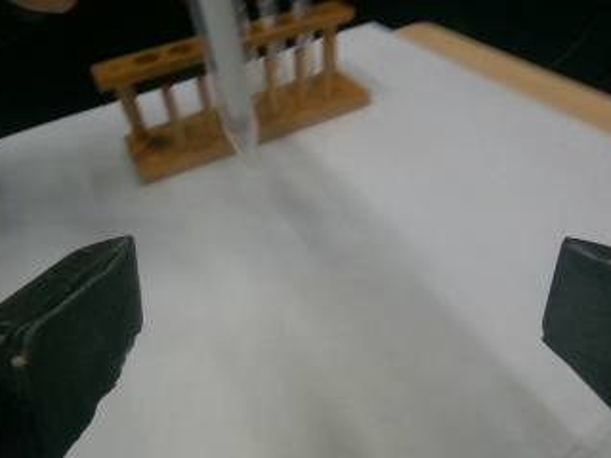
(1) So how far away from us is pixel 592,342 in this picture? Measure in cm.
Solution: about 7.6cm
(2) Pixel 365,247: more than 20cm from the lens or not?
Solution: yep
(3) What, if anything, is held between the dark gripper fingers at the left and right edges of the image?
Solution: Nothing is held between the dark gripper fingers.
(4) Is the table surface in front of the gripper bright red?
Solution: No, the table surface is white.
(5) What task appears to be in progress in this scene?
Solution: The task appears to involve handling clear tubes and placing them in or removing them from a rack.
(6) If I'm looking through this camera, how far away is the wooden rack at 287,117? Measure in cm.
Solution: about 39.6cm
